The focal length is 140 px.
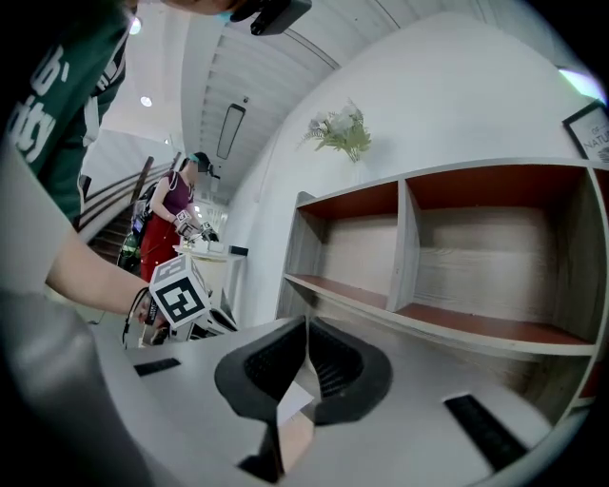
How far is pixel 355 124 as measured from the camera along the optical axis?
1.069 ft

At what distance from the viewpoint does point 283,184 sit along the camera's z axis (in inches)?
38.00

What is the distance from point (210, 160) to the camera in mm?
2729

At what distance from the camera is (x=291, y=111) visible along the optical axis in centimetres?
146.3

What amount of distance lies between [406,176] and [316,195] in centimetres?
45.4

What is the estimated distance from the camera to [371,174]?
40.7 centimetres

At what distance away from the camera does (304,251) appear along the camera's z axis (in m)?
0.471

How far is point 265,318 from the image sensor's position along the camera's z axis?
751 millimetres

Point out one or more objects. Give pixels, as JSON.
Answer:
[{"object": "folder", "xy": [293, 422]}]

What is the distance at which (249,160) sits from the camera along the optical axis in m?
2.717

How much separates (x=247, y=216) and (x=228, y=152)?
1396 millimetres

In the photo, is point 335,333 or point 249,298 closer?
point 335,333

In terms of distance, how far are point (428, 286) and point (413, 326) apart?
0.145 metres

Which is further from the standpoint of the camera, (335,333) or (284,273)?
(284,273)

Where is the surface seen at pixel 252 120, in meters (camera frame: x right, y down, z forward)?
(-0.828, -1.896, 1.713)

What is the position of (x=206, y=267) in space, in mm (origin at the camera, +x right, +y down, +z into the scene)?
(-655, 155, 826)

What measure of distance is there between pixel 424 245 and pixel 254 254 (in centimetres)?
110.5

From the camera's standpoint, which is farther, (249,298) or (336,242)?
(249,298)
